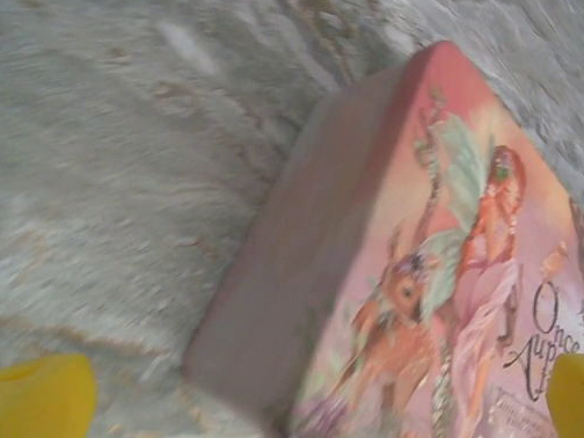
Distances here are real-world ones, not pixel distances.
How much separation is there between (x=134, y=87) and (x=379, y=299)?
13.5 cm

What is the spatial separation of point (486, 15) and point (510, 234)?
0.242 metres

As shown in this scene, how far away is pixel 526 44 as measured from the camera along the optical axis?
405 millimetres

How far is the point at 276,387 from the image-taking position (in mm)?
146

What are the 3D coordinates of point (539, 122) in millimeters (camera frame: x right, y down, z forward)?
(233, -91, 416)

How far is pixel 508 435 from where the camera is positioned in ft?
0.675

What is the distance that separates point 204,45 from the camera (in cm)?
21.5

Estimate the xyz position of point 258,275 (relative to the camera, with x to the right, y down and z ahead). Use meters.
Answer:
(-0.014, 0.024, 0.193)

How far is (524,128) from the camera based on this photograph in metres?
0.396

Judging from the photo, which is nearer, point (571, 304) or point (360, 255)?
point (360, 255)

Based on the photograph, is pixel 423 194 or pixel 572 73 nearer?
pixel 423 194

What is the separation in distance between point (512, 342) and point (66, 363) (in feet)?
0.634

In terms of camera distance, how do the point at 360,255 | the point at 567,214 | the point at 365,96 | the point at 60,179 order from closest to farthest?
the point at 360,255 < the point at 60,179 < the point at 365,96 < the point at 567,214

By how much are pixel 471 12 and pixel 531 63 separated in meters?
0.099

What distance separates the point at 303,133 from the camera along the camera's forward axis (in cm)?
24.4

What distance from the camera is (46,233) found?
174 mm

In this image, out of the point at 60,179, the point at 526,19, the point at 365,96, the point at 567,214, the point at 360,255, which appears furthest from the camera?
the point at 526,19

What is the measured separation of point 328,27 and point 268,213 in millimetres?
123

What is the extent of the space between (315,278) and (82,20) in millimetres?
139

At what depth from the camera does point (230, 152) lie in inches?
8.73

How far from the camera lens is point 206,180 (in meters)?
0.214

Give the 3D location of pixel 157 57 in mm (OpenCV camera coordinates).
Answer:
(-60, -72, 201)

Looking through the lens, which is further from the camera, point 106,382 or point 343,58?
point 343,58
